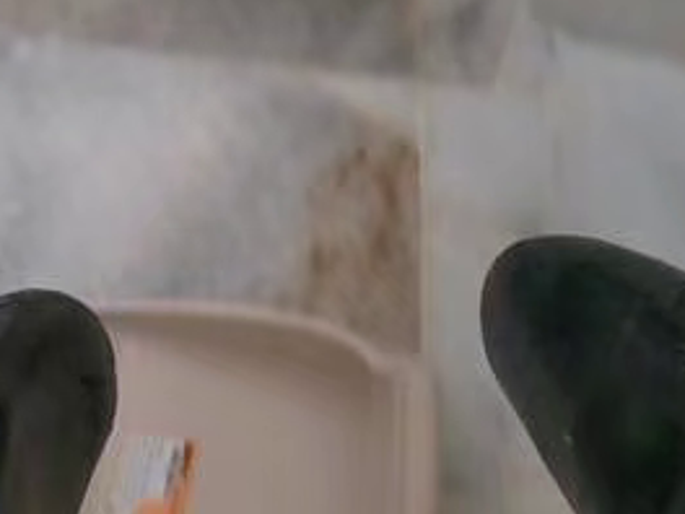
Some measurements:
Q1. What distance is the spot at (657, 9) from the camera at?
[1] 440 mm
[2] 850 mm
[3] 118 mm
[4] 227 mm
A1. [2] 850 mm

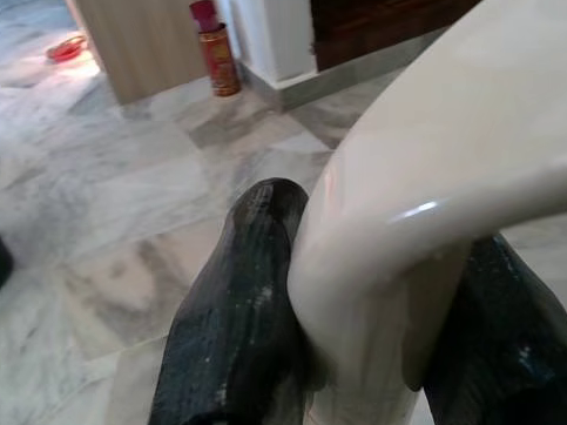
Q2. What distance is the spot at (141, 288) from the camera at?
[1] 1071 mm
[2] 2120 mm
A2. [1] 1071 mm

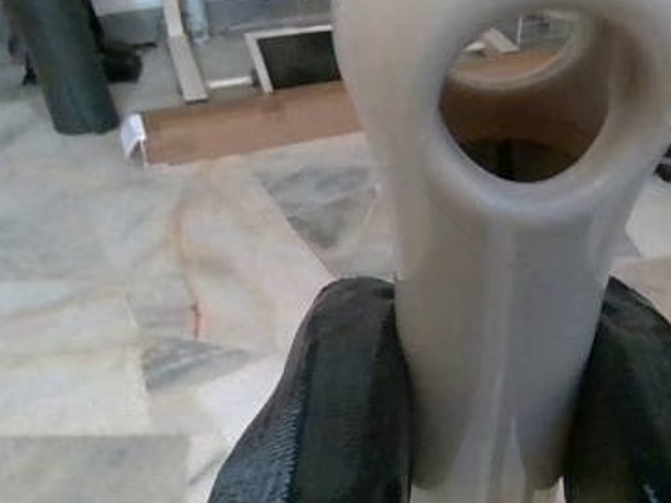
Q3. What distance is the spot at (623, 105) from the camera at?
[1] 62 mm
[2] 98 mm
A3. [1] 62 mm

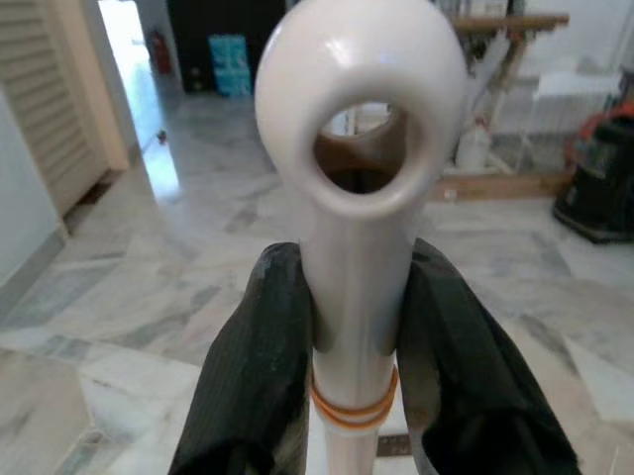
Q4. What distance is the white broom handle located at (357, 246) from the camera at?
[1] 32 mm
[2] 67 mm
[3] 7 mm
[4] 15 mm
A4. [2] 67 mm

